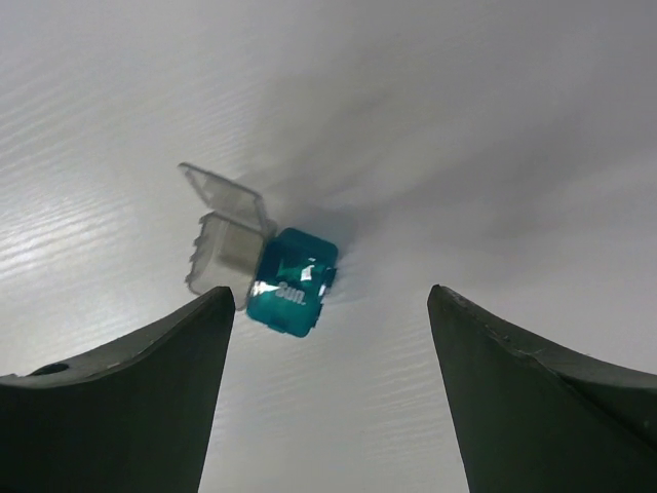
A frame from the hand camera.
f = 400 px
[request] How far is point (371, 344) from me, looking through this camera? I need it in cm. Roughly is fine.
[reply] That's 19 cm.
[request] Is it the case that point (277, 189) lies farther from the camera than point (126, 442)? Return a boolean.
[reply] true
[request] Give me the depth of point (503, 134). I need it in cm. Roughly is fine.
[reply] That's 15 cm.
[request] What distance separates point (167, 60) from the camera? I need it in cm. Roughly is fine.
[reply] 16 cm or so.
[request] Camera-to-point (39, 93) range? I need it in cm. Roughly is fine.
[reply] 17 cm from the camera.
